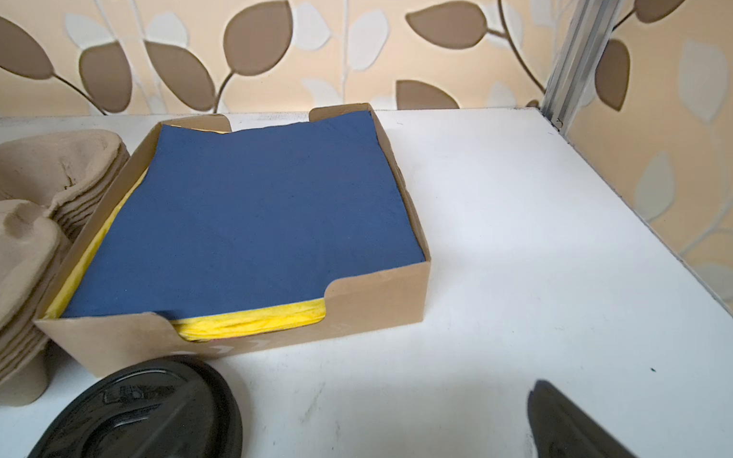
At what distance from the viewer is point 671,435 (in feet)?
0.573

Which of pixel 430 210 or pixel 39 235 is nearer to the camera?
pixel 39 235

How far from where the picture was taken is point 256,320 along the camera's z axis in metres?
0.184

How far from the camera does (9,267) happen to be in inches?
7.72

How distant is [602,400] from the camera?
0.613 ft

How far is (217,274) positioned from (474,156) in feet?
0.955

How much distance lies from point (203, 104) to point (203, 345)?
40.0 cm

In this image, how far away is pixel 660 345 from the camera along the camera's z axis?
20.9 cm

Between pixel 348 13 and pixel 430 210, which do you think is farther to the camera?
pixel 348 13

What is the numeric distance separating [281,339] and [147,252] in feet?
0.320

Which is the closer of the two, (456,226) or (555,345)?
(555,345)

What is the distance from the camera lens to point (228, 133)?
0.317 metres

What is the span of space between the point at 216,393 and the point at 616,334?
0.248 metres

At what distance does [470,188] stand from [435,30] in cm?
23.3

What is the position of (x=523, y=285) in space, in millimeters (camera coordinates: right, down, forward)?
(118, 39, 242)

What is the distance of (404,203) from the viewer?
22.8 cm

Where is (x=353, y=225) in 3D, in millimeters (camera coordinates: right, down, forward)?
(-8, -2, 215)

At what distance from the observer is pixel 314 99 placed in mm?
475

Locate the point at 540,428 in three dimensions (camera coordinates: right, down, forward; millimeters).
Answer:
(47, 50, 89)

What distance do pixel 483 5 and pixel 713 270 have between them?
365 millimetres

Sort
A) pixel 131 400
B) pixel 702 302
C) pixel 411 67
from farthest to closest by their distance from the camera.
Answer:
pixel 411 67, pixel 702 302, pixel 131 400

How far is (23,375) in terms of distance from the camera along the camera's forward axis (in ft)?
0.566

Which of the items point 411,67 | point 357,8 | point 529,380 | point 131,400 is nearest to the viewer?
point 131,400
